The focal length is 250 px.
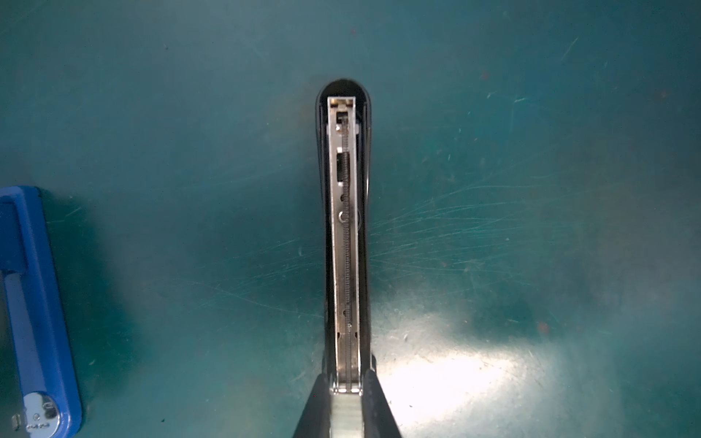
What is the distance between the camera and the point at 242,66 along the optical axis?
0.149 metres

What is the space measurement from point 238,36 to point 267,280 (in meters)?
0.140

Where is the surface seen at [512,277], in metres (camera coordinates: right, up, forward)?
(0.096, -0.024, 0.142)

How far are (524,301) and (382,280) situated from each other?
83 millimetres

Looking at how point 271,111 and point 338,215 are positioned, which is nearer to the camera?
point 338,215

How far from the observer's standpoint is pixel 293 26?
0.480ft

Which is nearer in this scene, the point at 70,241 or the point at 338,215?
the point at 338,215

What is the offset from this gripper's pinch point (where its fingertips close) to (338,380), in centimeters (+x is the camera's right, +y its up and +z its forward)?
(-0.3, -1.6, 2.5)

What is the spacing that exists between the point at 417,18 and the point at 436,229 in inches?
4.52

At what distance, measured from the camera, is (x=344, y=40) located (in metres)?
0.145

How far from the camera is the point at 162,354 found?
15.6 centimetres

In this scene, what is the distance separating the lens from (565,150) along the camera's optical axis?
0.139 meters

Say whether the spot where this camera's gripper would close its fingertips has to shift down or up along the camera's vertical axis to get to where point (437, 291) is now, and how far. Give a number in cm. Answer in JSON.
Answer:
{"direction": "up", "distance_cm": 1.9}

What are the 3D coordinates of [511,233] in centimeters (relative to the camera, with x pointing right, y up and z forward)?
(9.5, 0.0, 14.2)

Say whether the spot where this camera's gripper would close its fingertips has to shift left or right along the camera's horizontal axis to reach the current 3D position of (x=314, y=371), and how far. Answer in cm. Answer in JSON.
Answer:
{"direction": "left", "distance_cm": 1.9}

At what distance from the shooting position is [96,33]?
0.504 feet

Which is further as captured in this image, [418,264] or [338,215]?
[418,264]

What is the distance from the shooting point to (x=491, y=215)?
0.142 metres

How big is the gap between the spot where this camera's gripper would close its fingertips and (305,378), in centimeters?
7.0

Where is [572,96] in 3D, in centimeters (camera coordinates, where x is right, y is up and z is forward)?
(12.7, 7.2, 13.8)

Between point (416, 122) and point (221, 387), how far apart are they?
193 millimetres

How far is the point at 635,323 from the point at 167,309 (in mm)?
278

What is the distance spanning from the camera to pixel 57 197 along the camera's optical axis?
158 mm

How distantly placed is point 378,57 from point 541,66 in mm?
92

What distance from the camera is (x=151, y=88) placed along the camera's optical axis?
15.2cm
